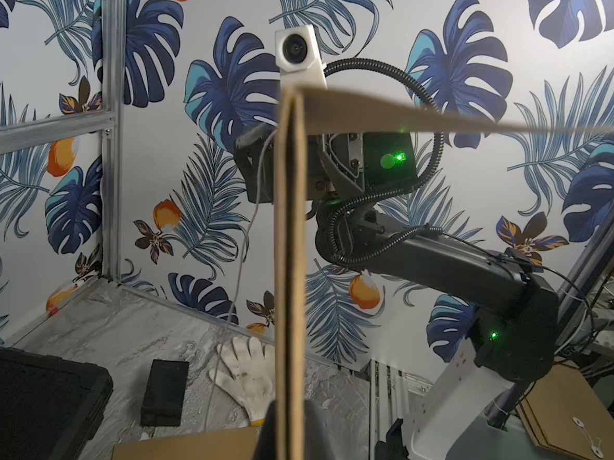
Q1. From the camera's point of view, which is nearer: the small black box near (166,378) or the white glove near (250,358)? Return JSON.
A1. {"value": "small black box"}

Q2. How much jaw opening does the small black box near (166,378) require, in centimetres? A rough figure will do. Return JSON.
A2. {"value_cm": 7}

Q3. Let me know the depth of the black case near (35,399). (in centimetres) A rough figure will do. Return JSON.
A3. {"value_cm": 54}

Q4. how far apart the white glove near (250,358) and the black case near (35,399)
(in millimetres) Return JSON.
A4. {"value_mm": 397}

